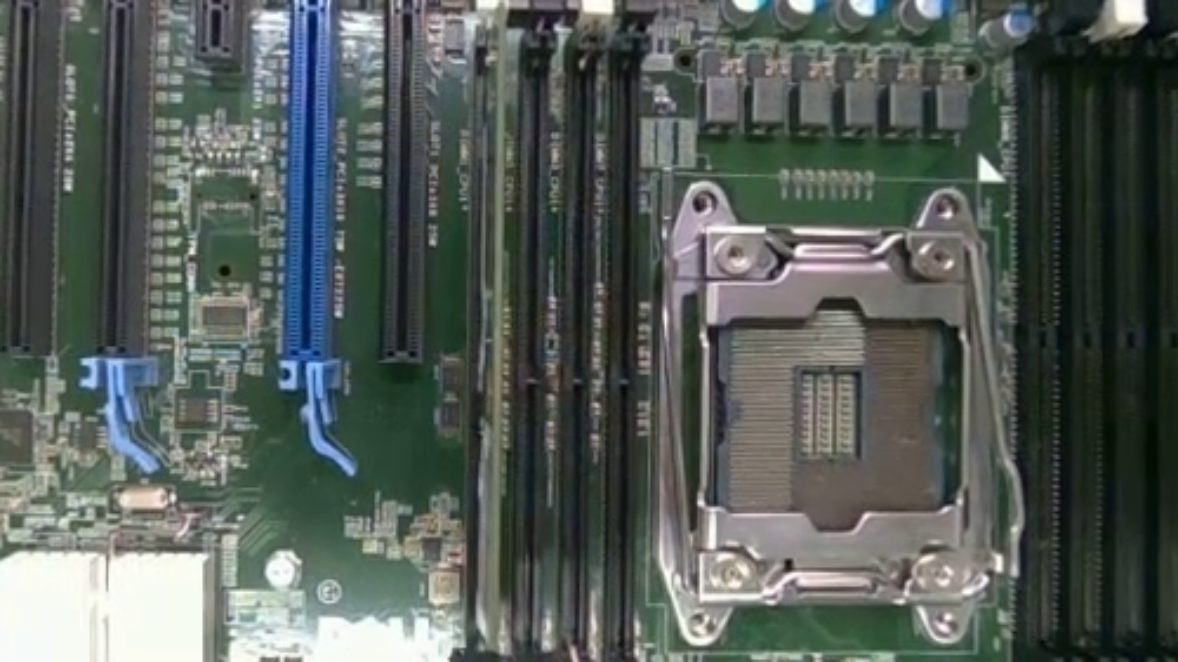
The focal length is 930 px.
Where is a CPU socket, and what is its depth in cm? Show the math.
Location: (835, 469)
Opposite edges: (838, 229), (838, 604)
Span in the image = 604 - 229 = 375 px
Real span ~ 8.4 cm
Depth = focal length * real span / span in the image = 930 * 8.4 / 375 = 20.8 cm
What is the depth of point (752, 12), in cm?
20.6
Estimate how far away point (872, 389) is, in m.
0.208
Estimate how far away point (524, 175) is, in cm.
20.8
